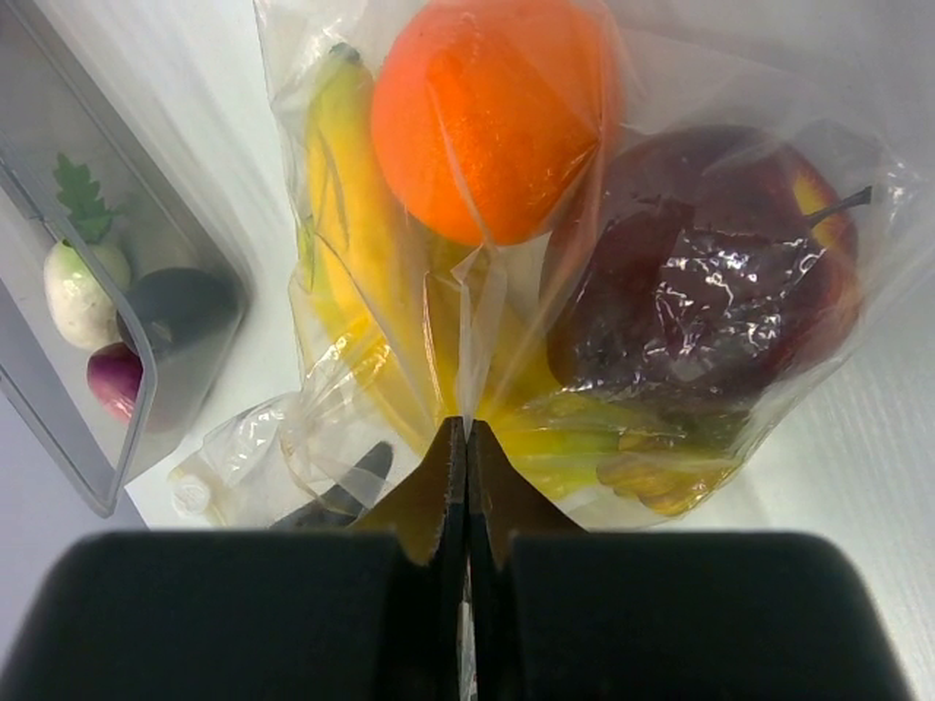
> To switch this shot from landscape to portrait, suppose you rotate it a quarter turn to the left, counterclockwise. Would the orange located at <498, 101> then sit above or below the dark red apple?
below
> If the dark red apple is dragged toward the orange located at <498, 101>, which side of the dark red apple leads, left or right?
left
